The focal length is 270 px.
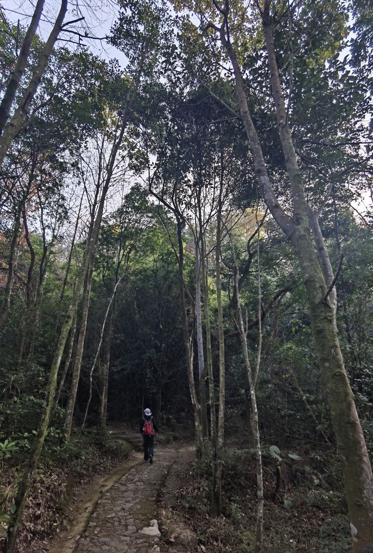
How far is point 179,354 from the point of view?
16.4 metres

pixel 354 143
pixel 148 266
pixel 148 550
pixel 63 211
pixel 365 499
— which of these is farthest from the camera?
pixel 148 266

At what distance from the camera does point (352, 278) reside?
969 cm

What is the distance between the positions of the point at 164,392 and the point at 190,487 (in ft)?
33.5

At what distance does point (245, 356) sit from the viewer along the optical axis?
5281 millimetres

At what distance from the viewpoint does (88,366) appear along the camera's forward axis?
46.0 ft

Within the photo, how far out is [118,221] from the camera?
42.0 ft

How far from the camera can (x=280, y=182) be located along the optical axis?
350 inches

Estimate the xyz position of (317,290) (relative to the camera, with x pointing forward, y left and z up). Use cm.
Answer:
(307, -146, -15)

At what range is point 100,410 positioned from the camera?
34.9ft

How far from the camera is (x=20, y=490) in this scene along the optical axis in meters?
3.59

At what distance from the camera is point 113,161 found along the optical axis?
855 cm

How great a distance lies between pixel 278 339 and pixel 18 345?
906 cm

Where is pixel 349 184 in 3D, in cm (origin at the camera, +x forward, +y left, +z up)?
(814, -483, 274)

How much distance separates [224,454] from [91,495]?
3277 mm

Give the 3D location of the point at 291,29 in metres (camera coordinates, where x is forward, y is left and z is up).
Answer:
(4.39, -1.67, 3.95)

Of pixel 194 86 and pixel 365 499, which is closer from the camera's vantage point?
pixel 365 499

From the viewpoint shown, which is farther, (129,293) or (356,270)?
(129,293)

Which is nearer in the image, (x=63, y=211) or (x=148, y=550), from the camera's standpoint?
(x=148, y=550)

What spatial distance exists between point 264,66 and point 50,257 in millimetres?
13771

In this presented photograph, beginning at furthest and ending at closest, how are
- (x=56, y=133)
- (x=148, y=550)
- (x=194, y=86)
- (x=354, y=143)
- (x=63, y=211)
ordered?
1. (x=63, y=211)
2. (x=56, y=133)
3. (x=194, y=86)
4. (x=354, y=143)
5. (x=148, y=550)

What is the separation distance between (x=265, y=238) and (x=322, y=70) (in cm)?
489

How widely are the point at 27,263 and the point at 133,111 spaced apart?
1104 cm
